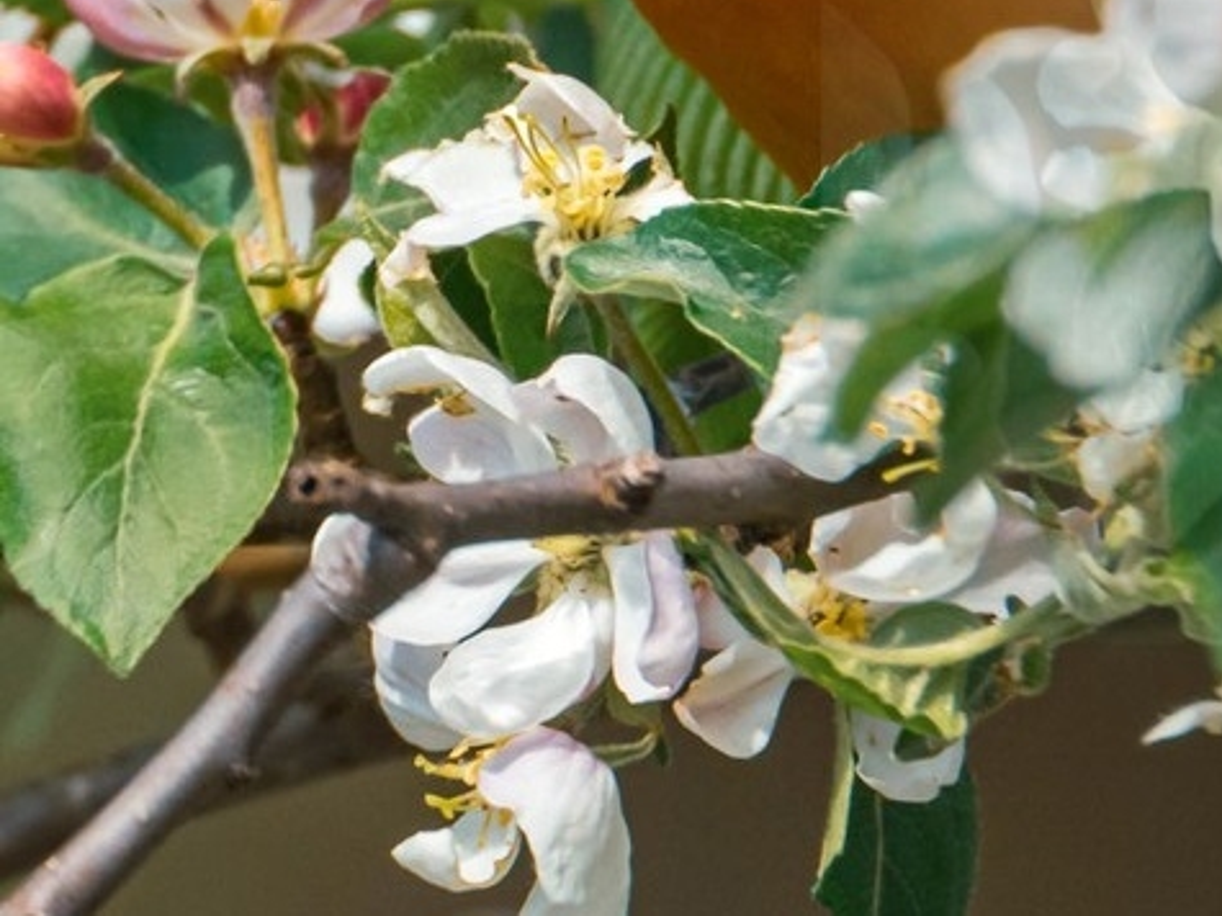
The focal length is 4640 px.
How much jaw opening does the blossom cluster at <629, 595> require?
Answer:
52 millimeters
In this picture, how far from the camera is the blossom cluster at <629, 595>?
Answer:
284 millimeters
